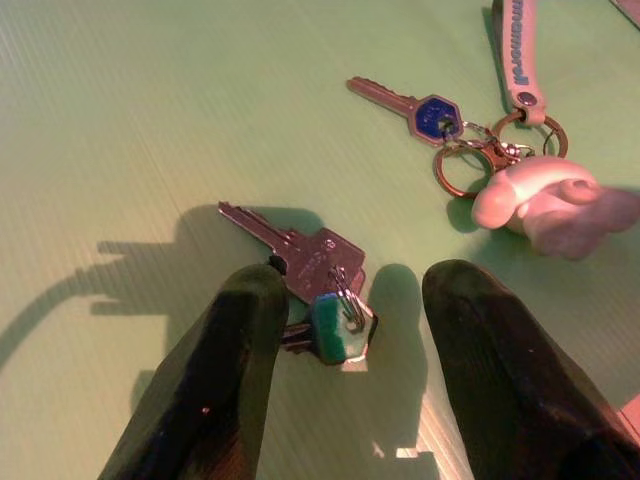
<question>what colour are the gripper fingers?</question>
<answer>black or very dark</answer>
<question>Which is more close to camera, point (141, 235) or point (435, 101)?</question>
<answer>Point (141, 235)</answer>
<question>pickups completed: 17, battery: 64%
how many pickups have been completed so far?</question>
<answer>17 pickups have been completed.</answer>
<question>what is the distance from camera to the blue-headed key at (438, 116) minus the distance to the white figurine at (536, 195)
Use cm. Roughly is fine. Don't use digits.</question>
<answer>Three centimetres</answer>
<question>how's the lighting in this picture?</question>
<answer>it has a strong colour cast, with greenish and pinkish tones and clear shadows on the surface.</answer>
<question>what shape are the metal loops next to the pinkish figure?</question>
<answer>round rings</answer>
